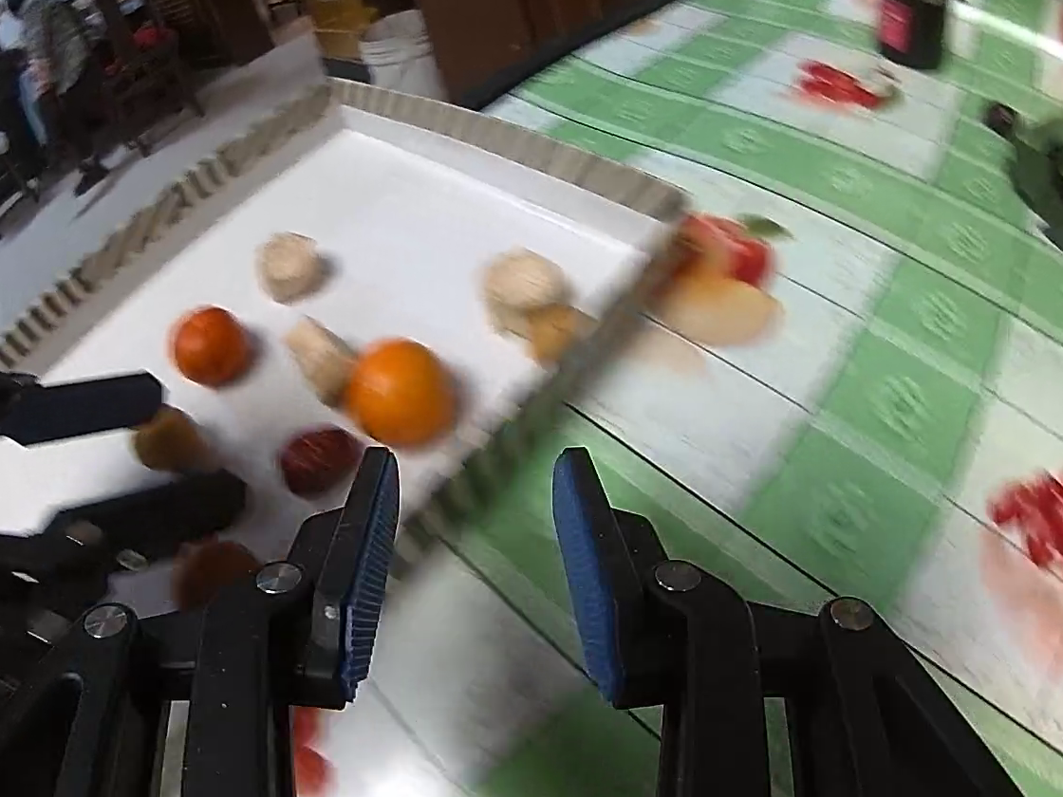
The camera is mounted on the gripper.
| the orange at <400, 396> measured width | 1.3 inches |
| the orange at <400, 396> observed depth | 6.9 inches |
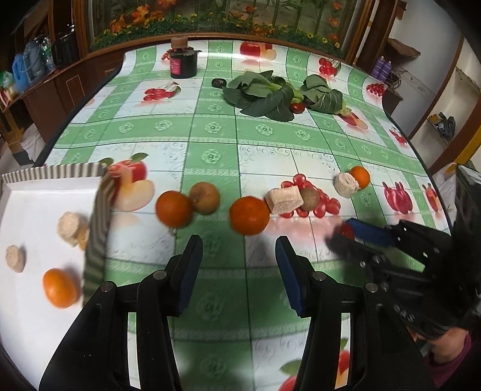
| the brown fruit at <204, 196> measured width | 0.9 inches |
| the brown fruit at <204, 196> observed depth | 5.8 inches |
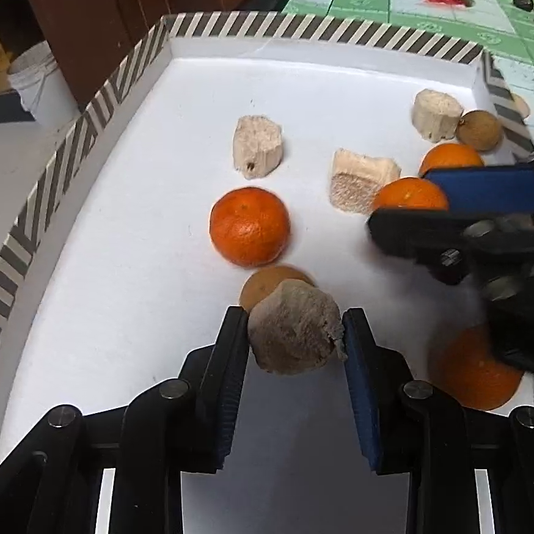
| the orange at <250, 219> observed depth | 5.5 inches |
